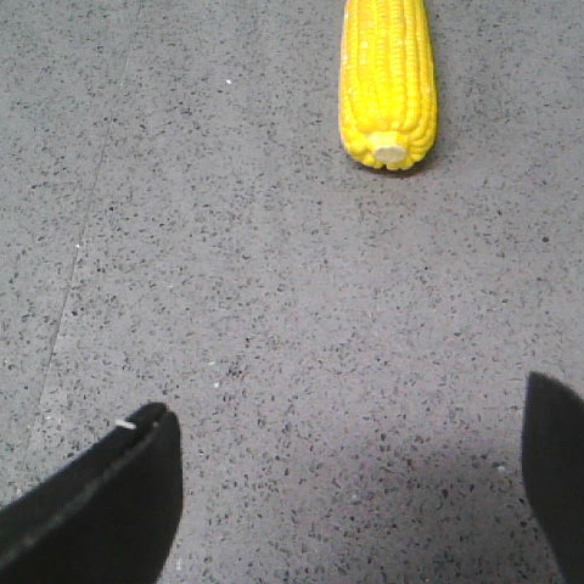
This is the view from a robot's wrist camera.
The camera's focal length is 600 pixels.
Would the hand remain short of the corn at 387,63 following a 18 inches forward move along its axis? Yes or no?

no

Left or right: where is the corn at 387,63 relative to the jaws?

right

